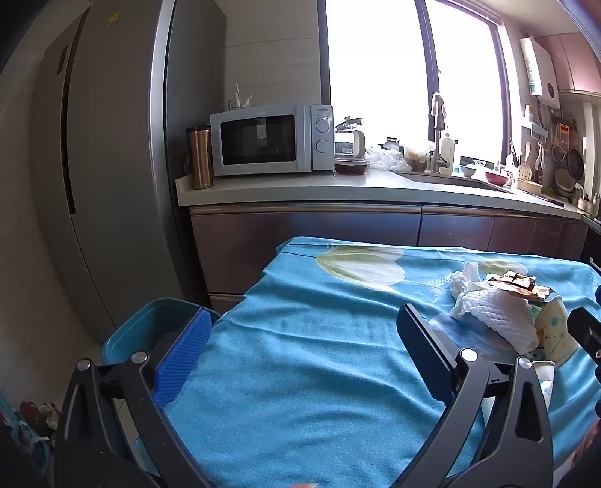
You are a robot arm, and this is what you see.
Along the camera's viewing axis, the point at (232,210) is 0.650 meters out.
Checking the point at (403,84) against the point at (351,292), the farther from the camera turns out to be the point at (403,84).
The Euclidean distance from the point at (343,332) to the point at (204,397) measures 0.170 meters.
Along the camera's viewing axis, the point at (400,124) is 1.122 meters out.
